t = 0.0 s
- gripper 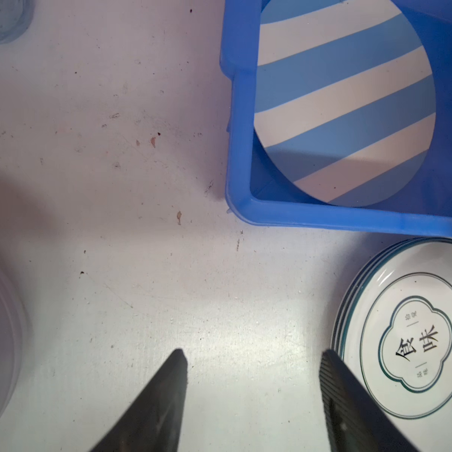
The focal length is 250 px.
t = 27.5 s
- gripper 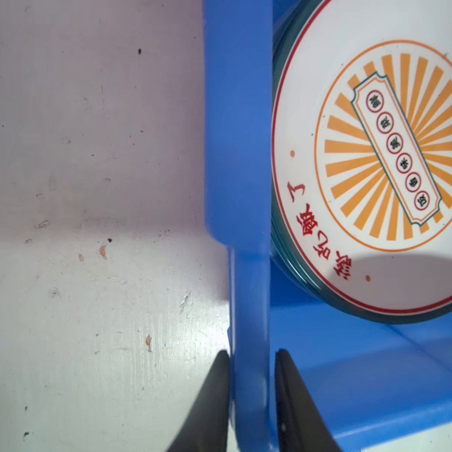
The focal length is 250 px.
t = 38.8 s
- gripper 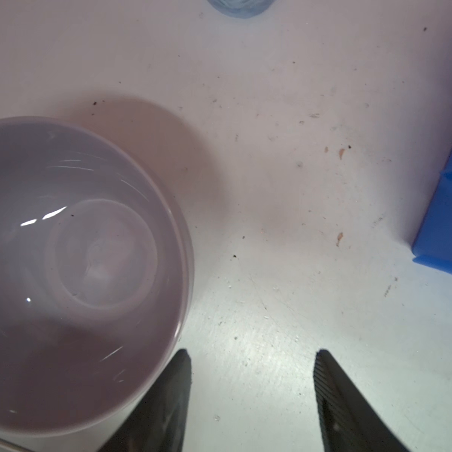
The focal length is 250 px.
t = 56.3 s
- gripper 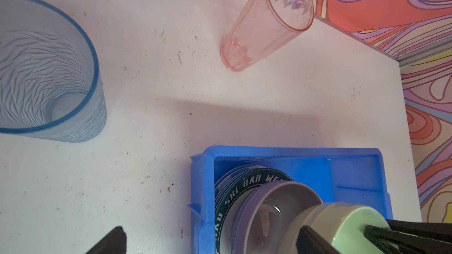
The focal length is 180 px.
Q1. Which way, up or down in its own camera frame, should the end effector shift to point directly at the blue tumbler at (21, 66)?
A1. The answer is up.

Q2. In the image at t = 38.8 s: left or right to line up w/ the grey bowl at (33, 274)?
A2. Looks like left.

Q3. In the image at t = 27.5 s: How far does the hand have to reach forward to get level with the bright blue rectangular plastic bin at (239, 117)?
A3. Roughly 0.7 inches.

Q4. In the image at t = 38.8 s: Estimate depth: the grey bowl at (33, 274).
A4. The grey bowl at (33, 274) sits about 7.4 inches away.

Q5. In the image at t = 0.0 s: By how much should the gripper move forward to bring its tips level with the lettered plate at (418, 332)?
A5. The lettered plate at (418, 332): 4.6 inches.

